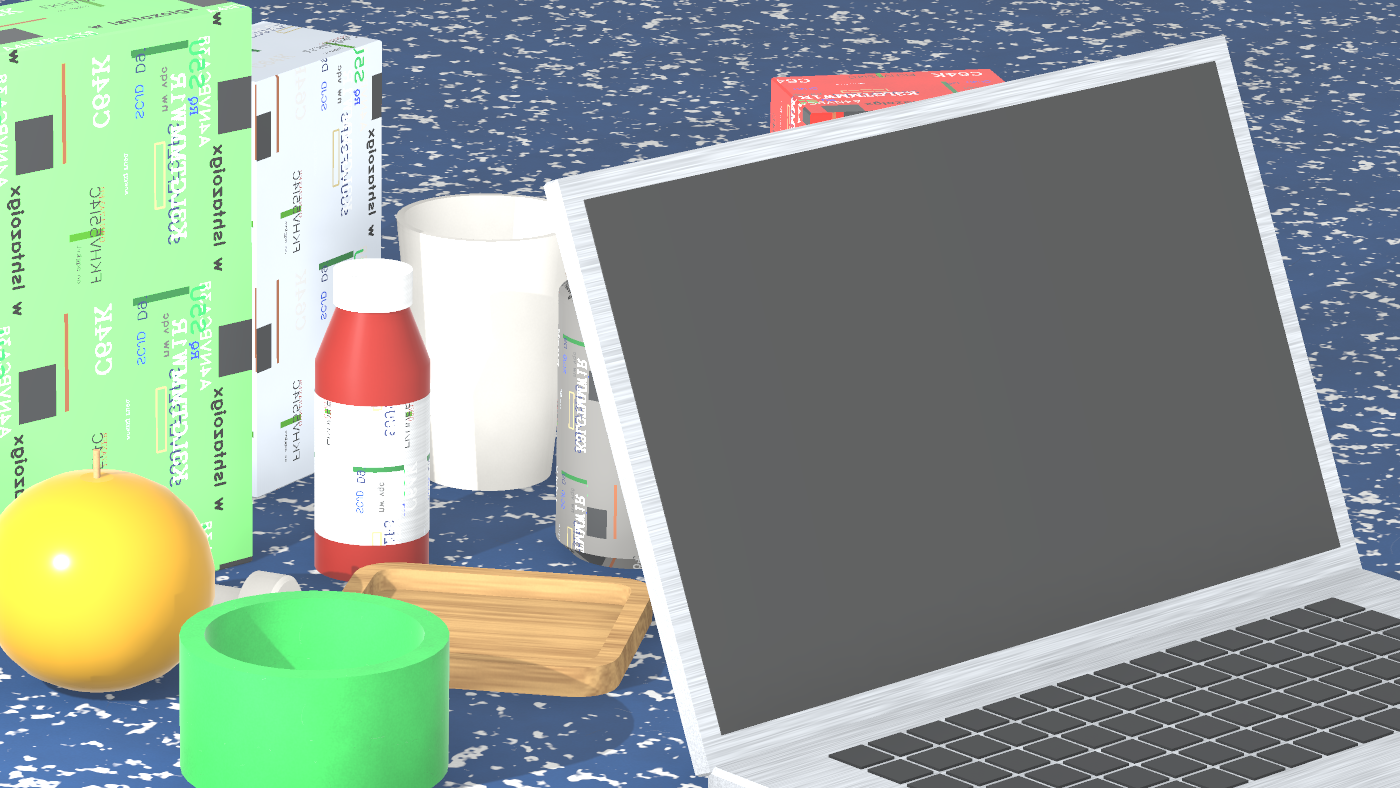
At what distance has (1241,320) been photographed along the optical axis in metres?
2.302

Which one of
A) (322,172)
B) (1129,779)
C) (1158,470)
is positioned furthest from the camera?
(322,172)

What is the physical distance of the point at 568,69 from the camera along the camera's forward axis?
10.192 feet

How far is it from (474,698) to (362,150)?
323 mm

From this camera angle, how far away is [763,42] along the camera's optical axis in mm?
3171

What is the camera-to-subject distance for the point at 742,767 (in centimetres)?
209.8

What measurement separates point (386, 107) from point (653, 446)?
943mm

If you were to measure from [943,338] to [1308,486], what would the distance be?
0.187m

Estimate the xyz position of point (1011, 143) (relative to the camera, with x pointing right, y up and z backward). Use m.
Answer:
(0.114, 0.092, -2.240)

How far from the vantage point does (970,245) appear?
221.8 cm

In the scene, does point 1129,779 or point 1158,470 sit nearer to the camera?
point 1129,779

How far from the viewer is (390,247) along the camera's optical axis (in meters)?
2.775

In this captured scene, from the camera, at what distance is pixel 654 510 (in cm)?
210.1

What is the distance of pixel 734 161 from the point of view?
2152mm

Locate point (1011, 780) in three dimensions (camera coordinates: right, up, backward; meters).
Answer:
(0.106, -0.132, -2.088)

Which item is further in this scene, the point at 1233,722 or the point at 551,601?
the point at 551,601

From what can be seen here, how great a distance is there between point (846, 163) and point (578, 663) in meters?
0.204
